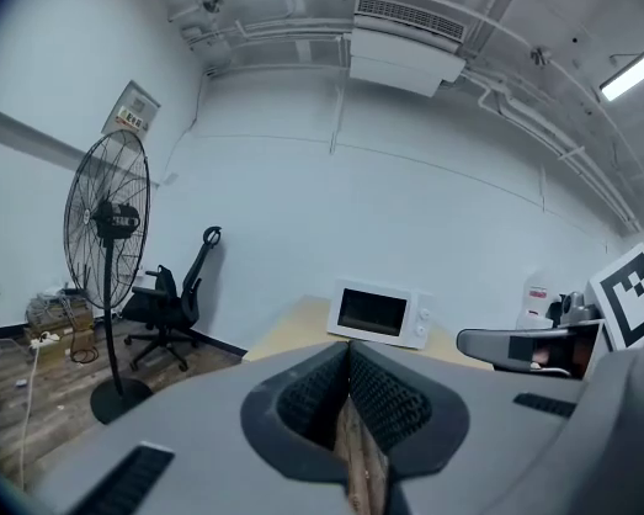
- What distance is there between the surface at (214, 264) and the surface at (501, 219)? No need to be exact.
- About 11 feet.
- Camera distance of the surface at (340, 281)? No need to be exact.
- Maybe 3 feet.
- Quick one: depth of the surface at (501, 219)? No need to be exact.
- Approximately 5 feet.
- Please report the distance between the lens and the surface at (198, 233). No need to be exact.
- Its depth is about 6 feet.
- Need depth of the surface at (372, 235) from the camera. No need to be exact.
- Close to 6 feet.
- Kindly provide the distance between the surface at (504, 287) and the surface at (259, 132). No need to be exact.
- Best guess: 11 feet.
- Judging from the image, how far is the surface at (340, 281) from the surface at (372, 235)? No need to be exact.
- Close to 3 feet.
